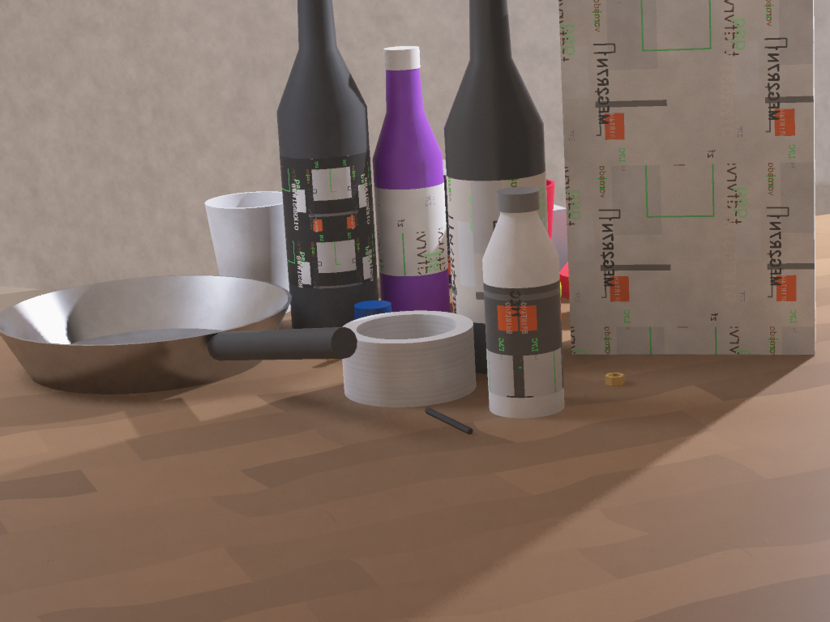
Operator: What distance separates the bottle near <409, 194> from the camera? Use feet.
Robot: 5.3 feet
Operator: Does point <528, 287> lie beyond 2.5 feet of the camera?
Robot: Yes
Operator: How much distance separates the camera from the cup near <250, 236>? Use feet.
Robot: 5.5 feet
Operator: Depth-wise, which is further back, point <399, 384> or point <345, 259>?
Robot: Point <345, 259>
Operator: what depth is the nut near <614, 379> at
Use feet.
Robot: 4.7 feet
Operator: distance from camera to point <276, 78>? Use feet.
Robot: 18.0 feet
